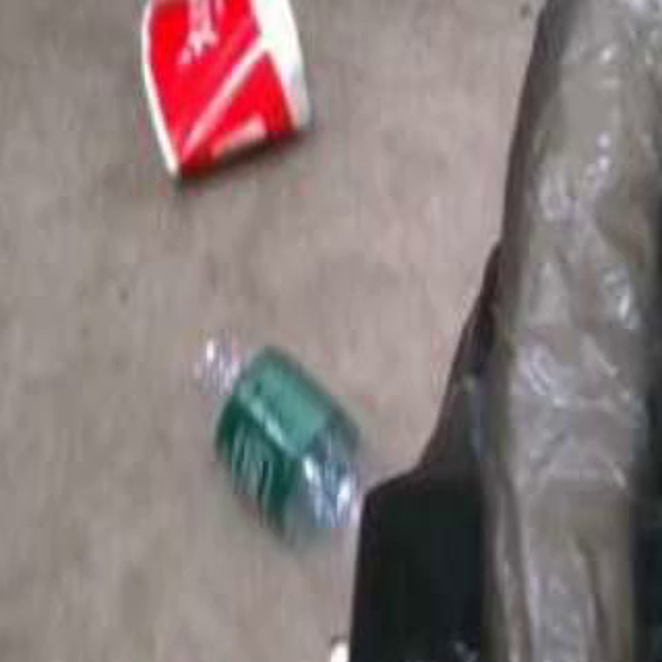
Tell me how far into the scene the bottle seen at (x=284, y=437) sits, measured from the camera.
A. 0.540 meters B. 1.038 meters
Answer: A
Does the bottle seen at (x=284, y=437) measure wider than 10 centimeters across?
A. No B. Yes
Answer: A
